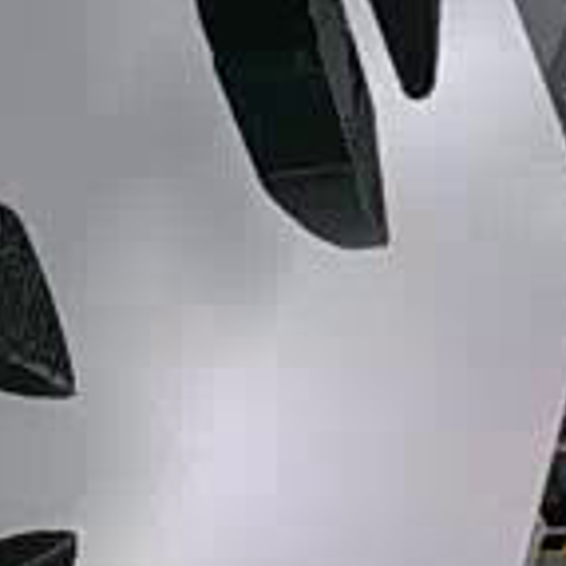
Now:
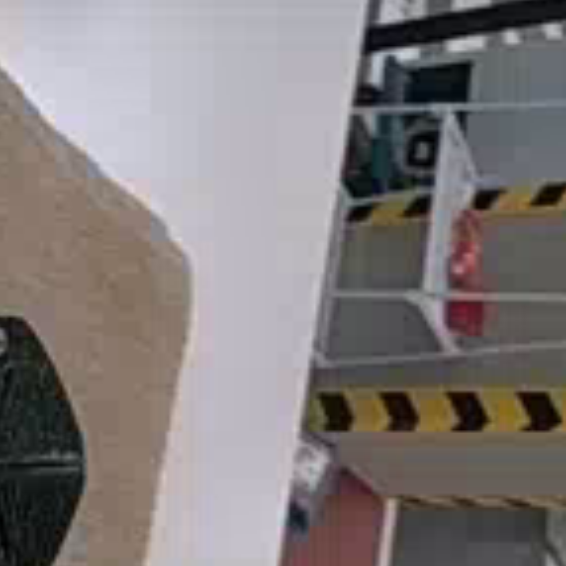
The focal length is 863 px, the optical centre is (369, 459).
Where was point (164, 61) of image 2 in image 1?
[295, 553]
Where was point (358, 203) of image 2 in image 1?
[554, 532]
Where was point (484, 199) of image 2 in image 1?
out of view
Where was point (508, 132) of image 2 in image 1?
out of view
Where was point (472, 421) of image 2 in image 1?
out of view
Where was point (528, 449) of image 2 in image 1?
out of view
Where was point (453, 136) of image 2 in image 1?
out of view
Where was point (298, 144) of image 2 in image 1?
out of view
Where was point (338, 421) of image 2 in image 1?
out of view
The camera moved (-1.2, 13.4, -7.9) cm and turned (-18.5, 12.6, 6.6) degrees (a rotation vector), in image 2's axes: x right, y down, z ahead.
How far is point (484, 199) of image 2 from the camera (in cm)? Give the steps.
Match in image 1: out of view, so can't triangulate
Depth by eye: about 246.9 cm
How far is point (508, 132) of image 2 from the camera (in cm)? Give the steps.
Match in image 1: out of view, so can't triangulate
Depth by eye: about 239.0 cm
